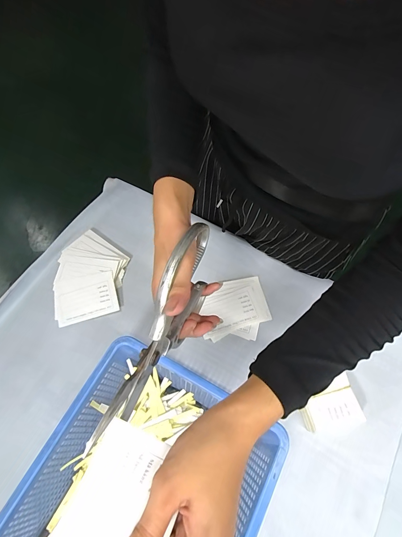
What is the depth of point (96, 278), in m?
0.50
